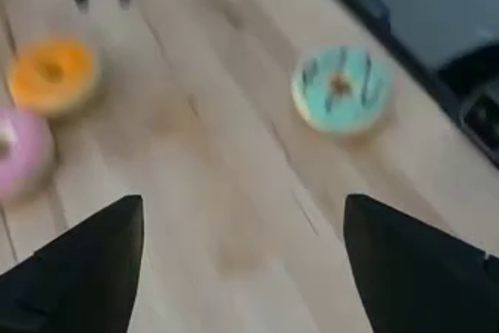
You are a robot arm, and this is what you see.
If a cursor moved straight across the picture from right to left, would it pass the donut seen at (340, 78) before the pink-iced doughnut?
Answer: yes
If the donut were mistakenly moved to exactly where the pink-iced doughnut is, would it shift to the right or left?
Answer: left
Viewed upside down, would the donut look higher in the photo than the pink-iced doughnut?
Answer: no
